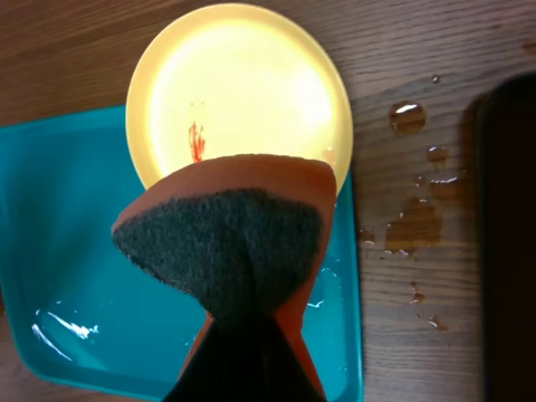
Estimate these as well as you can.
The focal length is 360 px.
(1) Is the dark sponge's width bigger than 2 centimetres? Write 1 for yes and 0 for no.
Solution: 1
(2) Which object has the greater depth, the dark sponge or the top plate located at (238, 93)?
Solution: the top plate
